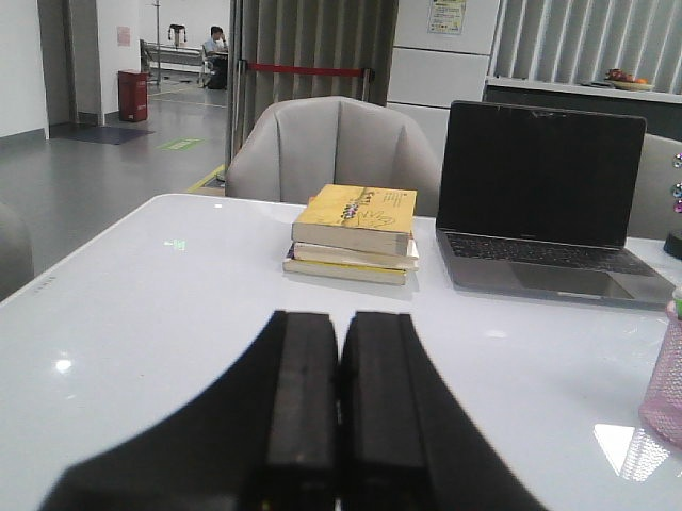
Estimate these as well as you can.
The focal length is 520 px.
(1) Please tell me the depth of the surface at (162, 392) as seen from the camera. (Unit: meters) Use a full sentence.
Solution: The distance between the lens and the surface at (162, 392) is 0.42 m.
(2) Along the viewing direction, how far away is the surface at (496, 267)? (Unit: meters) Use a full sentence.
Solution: The surface at (496, 267) has a depth from the camera of 0.71 m.
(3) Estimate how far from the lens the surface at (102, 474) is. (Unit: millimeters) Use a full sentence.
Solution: From where the picture was taken, the surface at (102, 474) is about 63 mm away.
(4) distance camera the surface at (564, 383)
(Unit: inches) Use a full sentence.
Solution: The surface at (564, 383) is at a depth of 19 in.
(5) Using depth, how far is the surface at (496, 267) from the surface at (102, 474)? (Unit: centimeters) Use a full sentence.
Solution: The direct distance between the surface at (496, 267) and the surface at (102, 474) works out to 69 cm.
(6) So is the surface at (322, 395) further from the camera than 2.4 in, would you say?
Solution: yes
